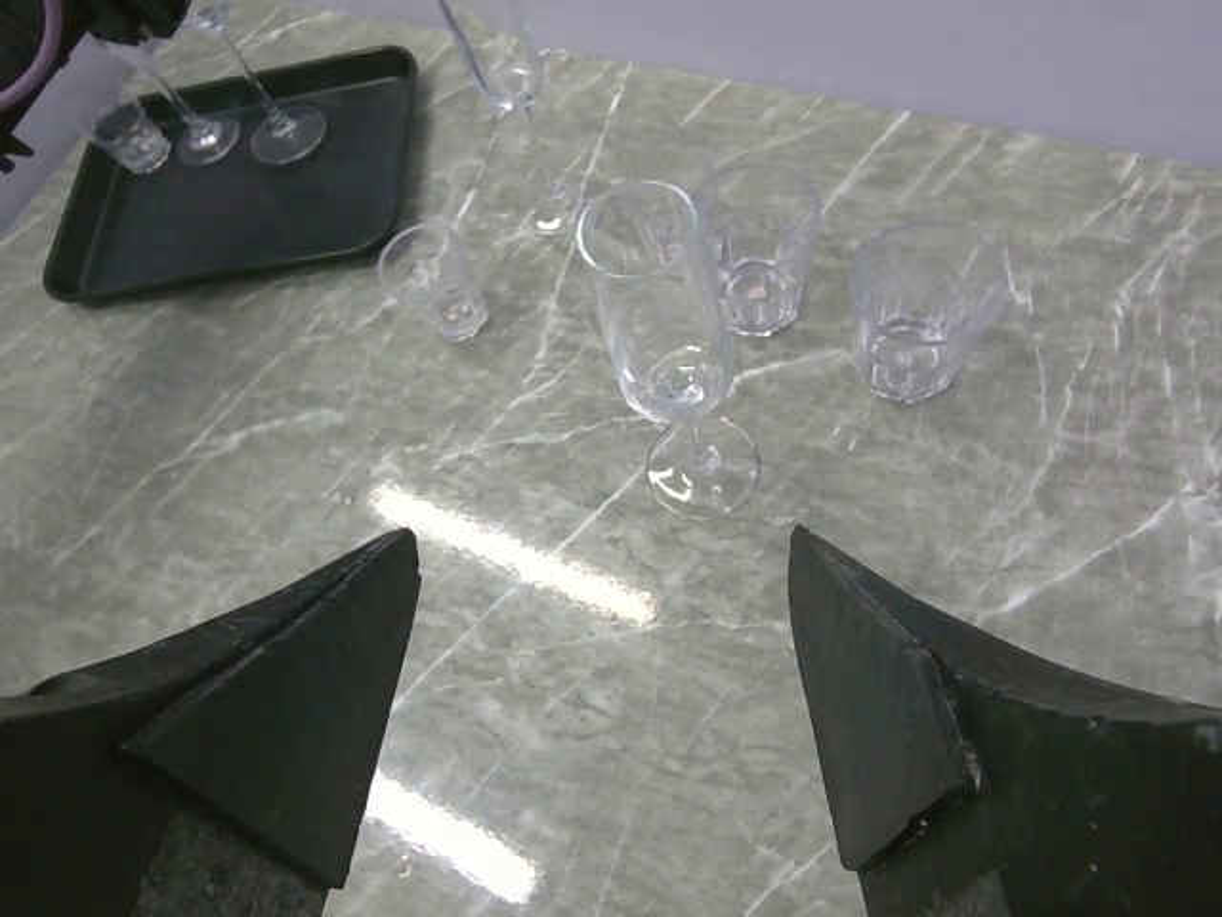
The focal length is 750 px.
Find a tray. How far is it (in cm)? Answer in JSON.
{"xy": [180, 224], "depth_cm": 69.1}
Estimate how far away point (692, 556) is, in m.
0.48
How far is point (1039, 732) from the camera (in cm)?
5.9
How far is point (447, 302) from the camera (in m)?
0.59
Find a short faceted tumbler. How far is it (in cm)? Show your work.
Location: (927, 281)
Edges: (854, 312), (999, 312)
Apparent size = 999 - 854 = 145 px
Actual size ~ 9.6 cm
Distance = focal length * actual size / apparent size = 750 * 9.6 / 145 = 49.7 cm
